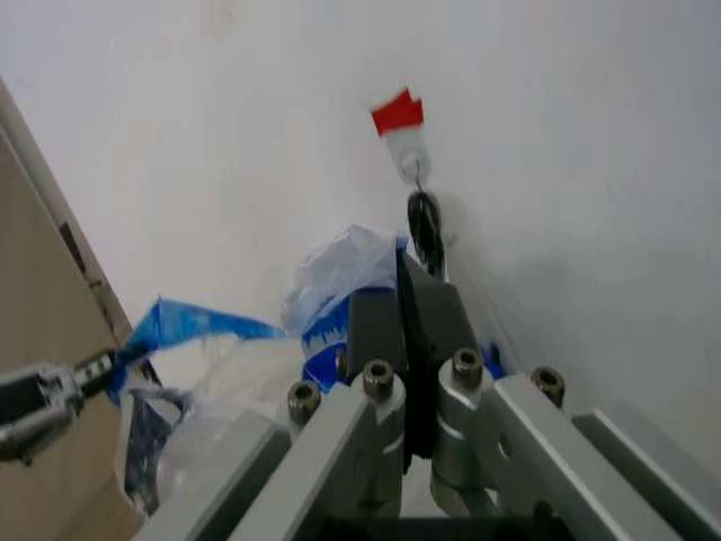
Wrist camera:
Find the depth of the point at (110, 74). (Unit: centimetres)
59.9 centimetres
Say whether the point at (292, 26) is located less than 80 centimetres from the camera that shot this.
yes
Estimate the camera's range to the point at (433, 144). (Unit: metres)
0.405 metres
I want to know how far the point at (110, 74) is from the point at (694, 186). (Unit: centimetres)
78.3 centimetres
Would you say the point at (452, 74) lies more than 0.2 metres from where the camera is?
yes
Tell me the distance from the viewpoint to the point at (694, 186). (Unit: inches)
12.4 inches
